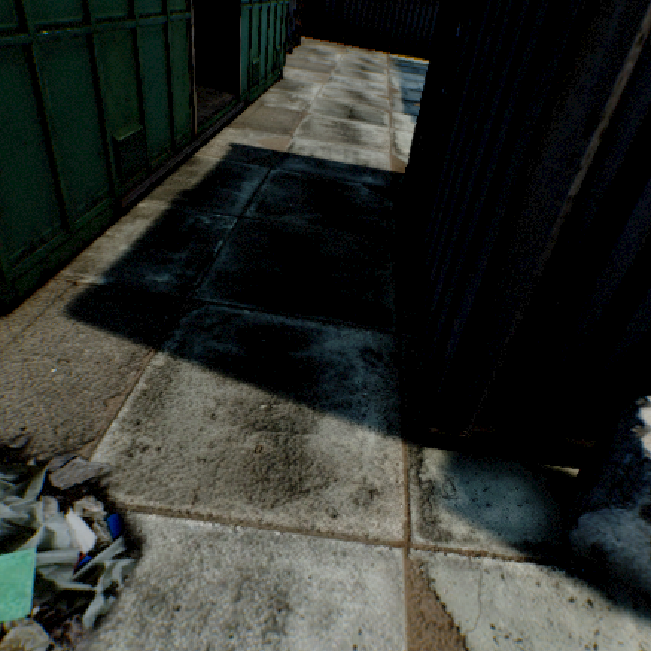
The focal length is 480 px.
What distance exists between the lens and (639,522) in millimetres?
2362

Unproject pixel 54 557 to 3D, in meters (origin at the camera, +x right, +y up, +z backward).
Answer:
(-1.32, -1.15, -2.44)

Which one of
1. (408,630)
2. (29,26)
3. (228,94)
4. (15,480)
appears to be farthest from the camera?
(228,94)

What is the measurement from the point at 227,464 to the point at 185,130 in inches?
213

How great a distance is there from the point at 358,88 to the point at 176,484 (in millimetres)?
14078

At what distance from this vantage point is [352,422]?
338 cm

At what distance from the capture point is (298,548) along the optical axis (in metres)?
2.59

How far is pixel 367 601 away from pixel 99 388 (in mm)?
2238

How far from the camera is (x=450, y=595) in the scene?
2.46 m

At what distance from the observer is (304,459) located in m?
3.07

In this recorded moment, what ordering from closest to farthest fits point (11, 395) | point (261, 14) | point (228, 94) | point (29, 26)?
point (11, 395) → point (29, 26) → point (228, 94) → point (261, 14)

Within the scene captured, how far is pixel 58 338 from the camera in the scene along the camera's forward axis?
12.3 feet

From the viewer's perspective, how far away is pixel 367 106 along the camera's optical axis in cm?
1235

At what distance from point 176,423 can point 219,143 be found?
6.19 meters

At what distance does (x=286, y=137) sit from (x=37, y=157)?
5.77 m

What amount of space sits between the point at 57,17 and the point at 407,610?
4.74m

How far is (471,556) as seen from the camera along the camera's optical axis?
8.68 feet

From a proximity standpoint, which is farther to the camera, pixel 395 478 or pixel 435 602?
pixel 395 478

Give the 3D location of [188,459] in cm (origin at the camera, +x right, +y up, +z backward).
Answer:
(-83, -82, -299)

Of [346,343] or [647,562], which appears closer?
[647,562]

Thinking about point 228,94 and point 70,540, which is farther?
point 228,94

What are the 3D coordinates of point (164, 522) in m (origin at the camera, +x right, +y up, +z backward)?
(-0.86, -1.07, -2.64)

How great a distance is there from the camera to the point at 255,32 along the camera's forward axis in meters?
9.81
